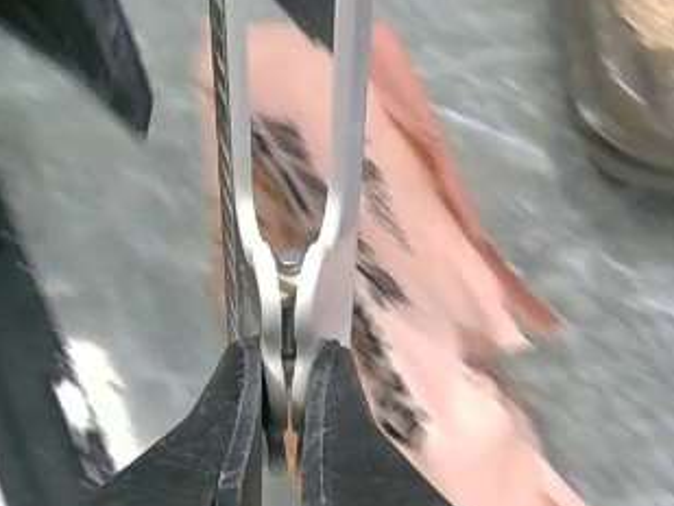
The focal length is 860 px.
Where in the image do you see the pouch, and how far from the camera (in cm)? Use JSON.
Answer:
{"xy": [419, 245], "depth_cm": 38.3}

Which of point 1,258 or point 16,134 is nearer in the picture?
point 1,258

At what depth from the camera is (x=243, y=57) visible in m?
0.13

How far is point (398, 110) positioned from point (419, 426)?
16.7 centimetres

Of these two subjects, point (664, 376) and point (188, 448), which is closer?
point (188, 448)

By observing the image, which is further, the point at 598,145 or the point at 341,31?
the point at 598,145

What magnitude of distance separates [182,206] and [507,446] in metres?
0.30

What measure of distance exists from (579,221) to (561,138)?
0.188ft

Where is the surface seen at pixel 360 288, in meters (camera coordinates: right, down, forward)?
(0.009, 0.013, 0.321)

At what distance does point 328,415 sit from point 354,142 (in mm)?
50

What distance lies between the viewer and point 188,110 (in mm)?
562

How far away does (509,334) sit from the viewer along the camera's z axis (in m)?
0.38

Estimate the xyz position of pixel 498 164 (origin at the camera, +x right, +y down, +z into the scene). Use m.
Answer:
(0.100, -0.055, 0.535)

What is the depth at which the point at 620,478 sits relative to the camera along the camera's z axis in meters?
0.46

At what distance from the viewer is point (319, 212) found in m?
0.34

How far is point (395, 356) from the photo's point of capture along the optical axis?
12.25 inches

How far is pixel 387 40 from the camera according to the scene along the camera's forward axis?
411 millimetres

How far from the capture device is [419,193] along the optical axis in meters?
0.40
